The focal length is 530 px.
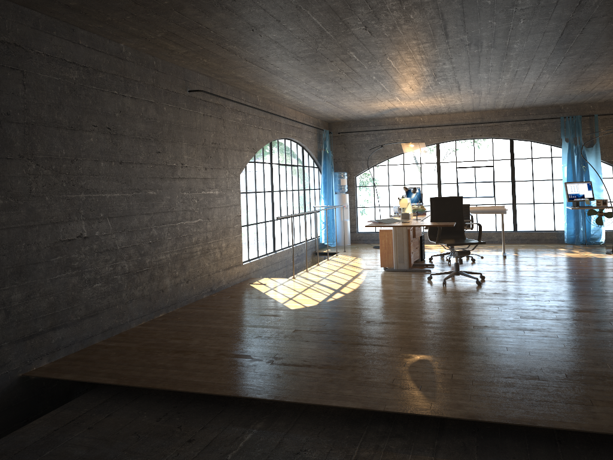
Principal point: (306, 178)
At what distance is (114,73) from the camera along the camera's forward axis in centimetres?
458

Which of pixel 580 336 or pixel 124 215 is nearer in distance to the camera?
pixel 580 336

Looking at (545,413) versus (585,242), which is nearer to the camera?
(545,413)

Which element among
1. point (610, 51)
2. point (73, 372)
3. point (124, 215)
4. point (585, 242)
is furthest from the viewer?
point (585, 242)

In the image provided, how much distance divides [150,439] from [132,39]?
3.22m

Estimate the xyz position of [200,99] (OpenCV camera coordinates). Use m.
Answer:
(-1.20, -0.90, 5.98)

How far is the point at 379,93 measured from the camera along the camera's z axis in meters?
7.66

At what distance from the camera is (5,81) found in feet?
11.5

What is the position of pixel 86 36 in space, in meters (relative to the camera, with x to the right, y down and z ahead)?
(-1.78, -1.15, 4.27)

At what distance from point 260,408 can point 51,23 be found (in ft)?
10.1

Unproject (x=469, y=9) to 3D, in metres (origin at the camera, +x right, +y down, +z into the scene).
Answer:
(1.26, -1.30, 4.09)

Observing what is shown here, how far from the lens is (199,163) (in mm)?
5909

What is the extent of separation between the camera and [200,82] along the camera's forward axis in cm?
601

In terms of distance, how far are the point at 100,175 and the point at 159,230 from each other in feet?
3.18

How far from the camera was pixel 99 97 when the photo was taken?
4381 mm

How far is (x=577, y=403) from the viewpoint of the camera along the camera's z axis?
2.79 meters

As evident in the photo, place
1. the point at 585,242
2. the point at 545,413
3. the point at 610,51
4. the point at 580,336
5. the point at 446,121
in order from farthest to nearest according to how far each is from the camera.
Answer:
the point at 446,121, the point at 585,242, the point at 610,51, the point at 580,336, the point at 545,413

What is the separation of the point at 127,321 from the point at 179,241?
1.07m

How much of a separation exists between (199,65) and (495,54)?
314cm

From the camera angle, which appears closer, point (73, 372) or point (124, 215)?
point (73, 372)

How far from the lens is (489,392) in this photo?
9.77ft

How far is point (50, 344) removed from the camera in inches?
149

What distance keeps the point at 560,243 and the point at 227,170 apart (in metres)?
6.53
